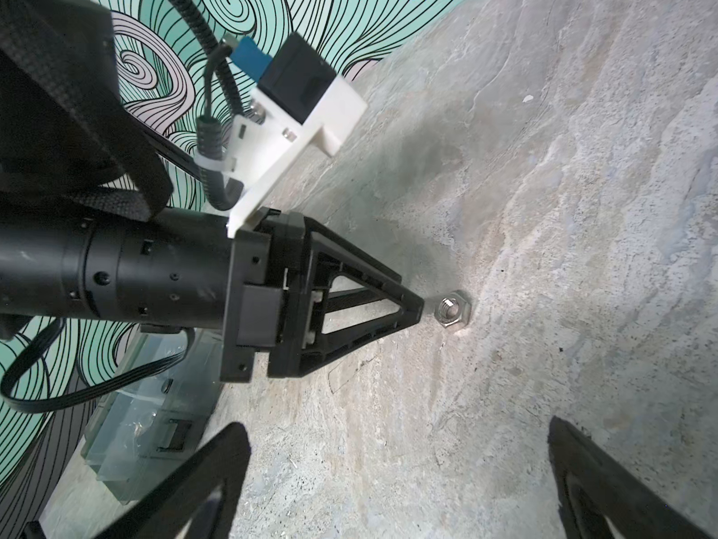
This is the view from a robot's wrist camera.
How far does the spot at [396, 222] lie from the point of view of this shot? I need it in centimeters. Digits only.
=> 28.4
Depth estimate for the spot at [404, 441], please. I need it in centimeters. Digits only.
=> 18.8
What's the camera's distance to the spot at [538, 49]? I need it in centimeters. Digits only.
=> 25.6
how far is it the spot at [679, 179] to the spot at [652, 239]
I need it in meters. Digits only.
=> 0.036
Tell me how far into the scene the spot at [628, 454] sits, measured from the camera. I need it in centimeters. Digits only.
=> 11.6
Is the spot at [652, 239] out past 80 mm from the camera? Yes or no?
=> Yes
